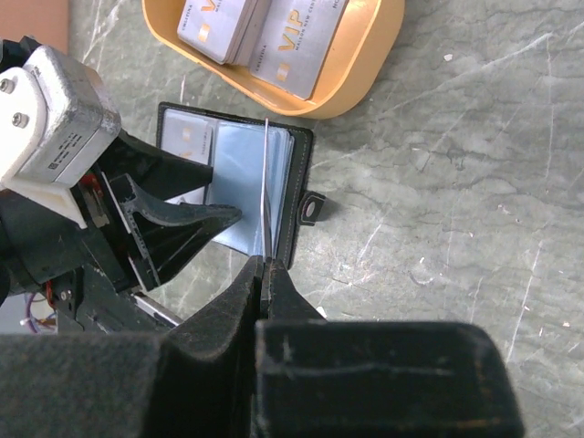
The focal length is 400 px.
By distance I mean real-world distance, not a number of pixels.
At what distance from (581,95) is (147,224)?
9.12 inches

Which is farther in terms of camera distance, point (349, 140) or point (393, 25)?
point (349, 140)

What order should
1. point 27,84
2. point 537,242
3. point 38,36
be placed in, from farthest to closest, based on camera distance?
point 38,36 > point 537,242 > point 27,84

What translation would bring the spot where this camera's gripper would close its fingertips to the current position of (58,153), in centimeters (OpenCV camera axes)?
(-8.5, -4.4, 0.7)

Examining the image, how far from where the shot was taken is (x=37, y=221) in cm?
20.3

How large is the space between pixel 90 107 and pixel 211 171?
0.16 metres

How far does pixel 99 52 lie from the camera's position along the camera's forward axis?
1.304 ft

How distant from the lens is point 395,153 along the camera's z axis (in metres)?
0.24

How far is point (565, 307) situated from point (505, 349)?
38 mm

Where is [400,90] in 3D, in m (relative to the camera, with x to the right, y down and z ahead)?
(0.064, -0.076, 0.234)

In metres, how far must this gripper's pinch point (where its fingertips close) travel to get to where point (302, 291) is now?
0.15

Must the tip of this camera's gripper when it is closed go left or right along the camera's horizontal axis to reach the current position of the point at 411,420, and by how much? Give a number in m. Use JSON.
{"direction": "right", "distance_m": 0.018}

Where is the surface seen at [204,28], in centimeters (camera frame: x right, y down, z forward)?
(-6.1, -13.2, 27.2)

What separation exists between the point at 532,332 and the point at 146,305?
335 mm

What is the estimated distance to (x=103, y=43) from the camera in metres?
0.39

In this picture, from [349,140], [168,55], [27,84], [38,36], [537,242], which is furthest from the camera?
[38,36]

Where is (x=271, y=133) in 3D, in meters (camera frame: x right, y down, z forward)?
(-0.015, -0.060, 0.278)

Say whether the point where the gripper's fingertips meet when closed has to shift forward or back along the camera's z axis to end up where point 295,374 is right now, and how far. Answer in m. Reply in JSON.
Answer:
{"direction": "back", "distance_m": 0.118}

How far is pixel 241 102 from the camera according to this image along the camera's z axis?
30.2 cm

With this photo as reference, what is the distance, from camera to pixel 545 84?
195mm

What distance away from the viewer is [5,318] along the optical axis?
595mm

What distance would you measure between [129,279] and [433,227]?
18.8cm

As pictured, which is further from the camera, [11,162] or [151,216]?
[151,216]

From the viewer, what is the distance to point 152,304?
39.5 centimetres

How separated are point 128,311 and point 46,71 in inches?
12.76

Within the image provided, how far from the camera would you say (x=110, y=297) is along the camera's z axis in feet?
1.42
